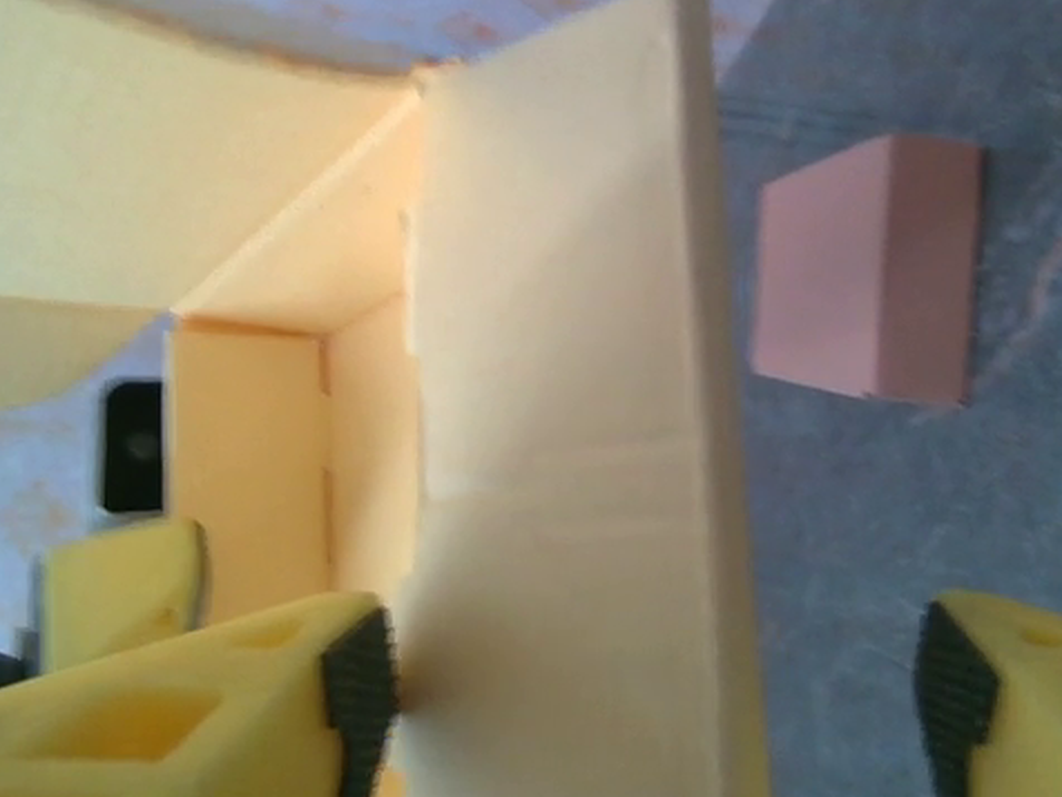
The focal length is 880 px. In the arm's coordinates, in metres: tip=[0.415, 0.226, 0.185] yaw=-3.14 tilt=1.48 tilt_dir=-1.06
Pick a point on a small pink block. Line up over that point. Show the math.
Small pink block: at (866, 275)
Going straight down, the gripper lands at: (655, 629)
Offset right in the image ≈ -0.158 m, ignoring height (the point only appears right of the landing spot because of the viewpoint)
Offset up in the image ≈ 0.178 m
Image right, in the arm's axes = (cos(yaw), sin(yaw)) = (cos(-3.14), sin(-3.14)) = (-1.000, -0.002)
Image up, in the arm's axes = (-sin(yaw), cos(yaw)) = (0.002, -1.000)
Move = offset right × image right + offset up × image up = -0.158 × (-1.000, -0.002) + 0.178 × (0.002, -1.000) = (0.158, -0.178) m
Target = tip + move = (0.415, 0.226) + (0.158, -0.178) = (0.573, 0.048) m
Length of the move = √(0.158² + (-0.178)²) = 0.238 m
Lined up before moving (within 0.02 m)? 0.238 ≥ 0.02, so no
